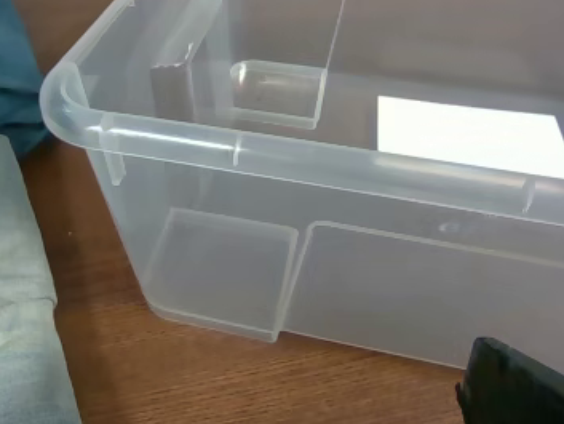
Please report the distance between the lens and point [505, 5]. 36.8 centimeters
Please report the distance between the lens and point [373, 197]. 17.2 centimeters
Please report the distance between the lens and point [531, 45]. 38.4 centimeters
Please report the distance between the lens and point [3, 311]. 23.0 centimeters
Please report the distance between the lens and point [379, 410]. 23.9 centimeters
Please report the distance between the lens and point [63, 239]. 29.0 centimeters
